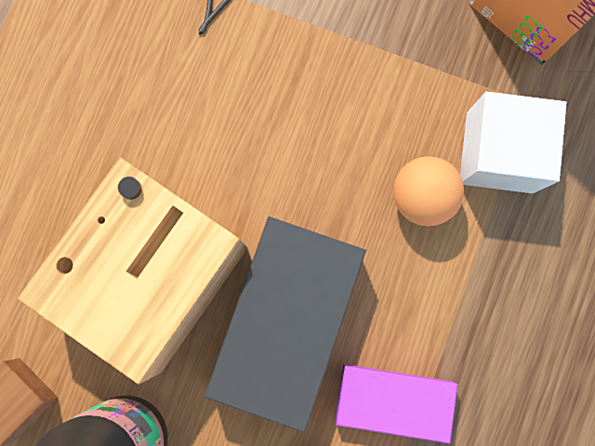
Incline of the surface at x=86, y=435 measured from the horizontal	63 deg
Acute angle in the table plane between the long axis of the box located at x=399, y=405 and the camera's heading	81 deg
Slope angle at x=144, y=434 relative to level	90 deg
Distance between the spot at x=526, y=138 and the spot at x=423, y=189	6.6 centimeters
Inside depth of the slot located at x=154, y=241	1.1 centimeters
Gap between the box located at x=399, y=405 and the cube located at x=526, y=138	12.5 centimeters
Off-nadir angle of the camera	6 deg
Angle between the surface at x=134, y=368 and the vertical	90 deg
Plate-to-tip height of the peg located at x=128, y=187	0.6 centimeters
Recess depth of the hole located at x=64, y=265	1.2 centimeters
